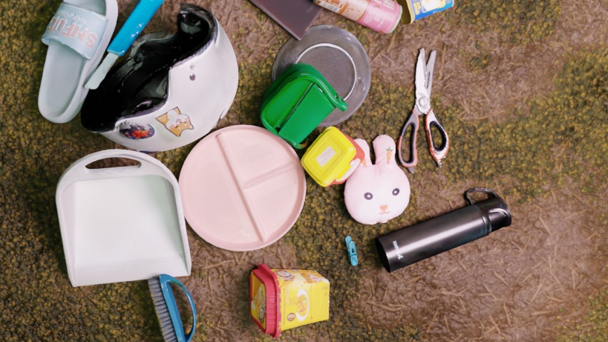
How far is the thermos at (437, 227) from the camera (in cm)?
126.3
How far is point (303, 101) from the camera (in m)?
1.140
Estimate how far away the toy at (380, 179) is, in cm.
123.6
